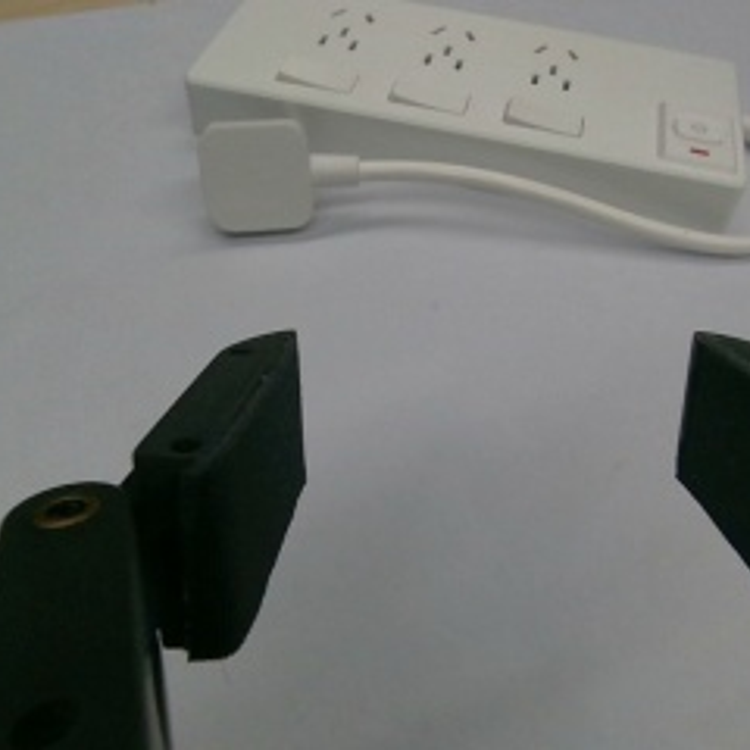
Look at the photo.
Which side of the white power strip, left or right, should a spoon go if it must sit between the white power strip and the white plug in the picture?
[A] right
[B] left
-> B
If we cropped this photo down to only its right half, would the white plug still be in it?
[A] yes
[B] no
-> B
